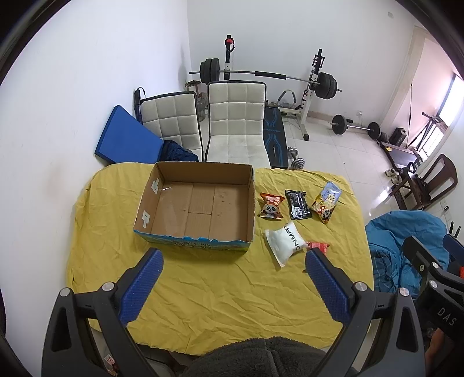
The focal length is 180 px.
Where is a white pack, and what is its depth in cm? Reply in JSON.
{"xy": [286, 242], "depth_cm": 50.1}
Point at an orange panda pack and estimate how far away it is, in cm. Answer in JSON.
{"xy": [271, 205], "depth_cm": 57.2}
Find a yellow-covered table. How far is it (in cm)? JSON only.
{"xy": [220, 290], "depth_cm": 45.4}
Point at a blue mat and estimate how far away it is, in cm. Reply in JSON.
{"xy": [125, 139], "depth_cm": 75.5}
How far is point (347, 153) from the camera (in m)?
1.86
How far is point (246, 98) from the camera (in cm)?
106.7
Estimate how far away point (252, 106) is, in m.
1.11
